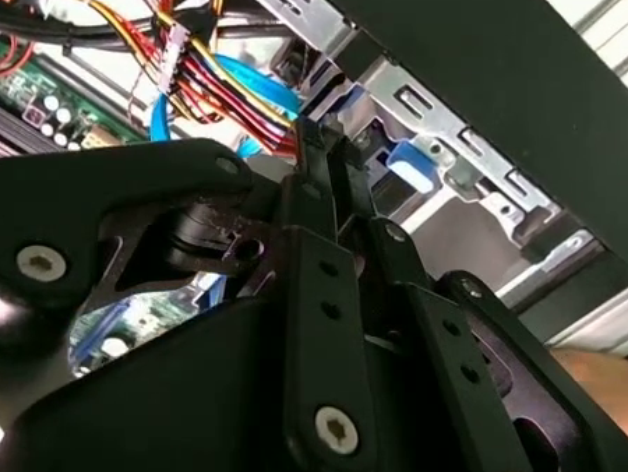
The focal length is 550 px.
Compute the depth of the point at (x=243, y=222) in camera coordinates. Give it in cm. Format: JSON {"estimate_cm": 11.2}
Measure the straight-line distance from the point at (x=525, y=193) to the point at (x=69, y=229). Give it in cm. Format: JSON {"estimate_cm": 14.7}
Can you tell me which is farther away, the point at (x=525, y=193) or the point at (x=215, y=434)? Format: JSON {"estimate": "point at (x=525, y=193)"}
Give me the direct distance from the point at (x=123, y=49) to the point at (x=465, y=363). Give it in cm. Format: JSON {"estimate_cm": 23.9}
